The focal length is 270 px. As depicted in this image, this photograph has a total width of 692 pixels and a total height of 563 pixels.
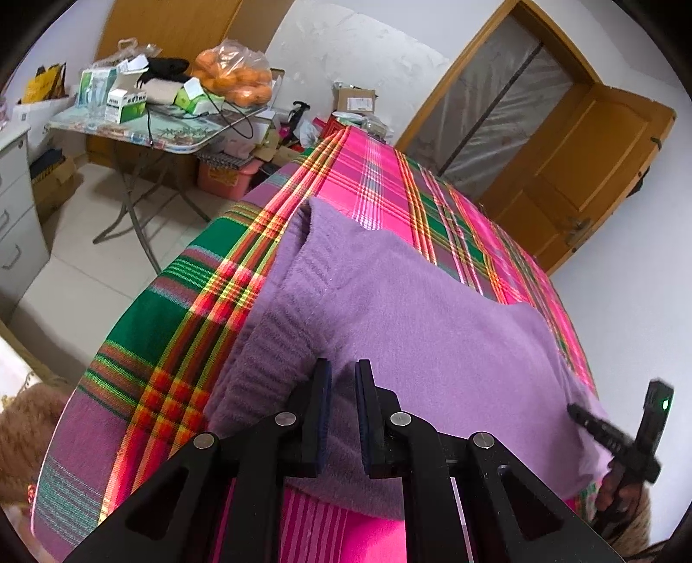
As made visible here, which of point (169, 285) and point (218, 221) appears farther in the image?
point (218, 221)

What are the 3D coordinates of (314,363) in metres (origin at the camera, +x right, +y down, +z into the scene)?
(-0.013, 0.028, 0.110)

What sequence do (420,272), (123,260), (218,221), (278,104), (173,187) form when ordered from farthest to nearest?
1. (278,104)
2. (173,187)
3. (123,260)
4. (420,272)
5. (218,221)

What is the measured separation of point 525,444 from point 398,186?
36.4 centimetres

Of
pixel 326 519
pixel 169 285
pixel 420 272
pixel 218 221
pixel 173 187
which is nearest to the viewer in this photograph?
pixel 326 519

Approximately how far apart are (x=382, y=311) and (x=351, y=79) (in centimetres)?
154.6

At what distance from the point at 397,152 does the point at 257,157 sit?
94.5 centimetres

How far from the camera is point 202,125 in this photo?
484mm

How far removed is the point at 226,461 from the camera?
0.061 m

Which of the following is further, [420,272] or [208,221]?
[208,221]

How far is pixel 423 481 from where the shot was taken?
0.051 m

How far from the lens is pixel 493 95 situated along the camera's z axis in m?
1.221

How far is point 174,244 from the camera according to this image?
914 millimetres

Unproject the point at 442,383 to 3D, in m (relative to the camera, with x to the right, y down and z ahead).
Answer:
(0.058, 0.051, 0.146)

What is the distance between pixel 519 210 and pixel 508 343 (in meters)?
1.575

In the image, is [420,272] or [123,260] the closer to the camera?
[420,272]

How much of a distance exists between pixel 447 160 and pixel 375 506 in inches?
80.48

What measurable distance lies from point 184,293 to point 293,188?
0.150 metres

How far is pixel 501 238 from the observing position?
1.793 ft

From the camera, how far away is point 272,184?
0.706 ft

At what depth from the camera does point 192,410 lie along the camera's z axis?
9.2 centimetres

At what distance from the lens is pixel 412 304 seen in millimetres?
165

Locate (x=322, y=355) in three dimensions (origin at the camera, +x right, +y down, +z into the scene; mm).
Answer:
(-10, 26, 116)
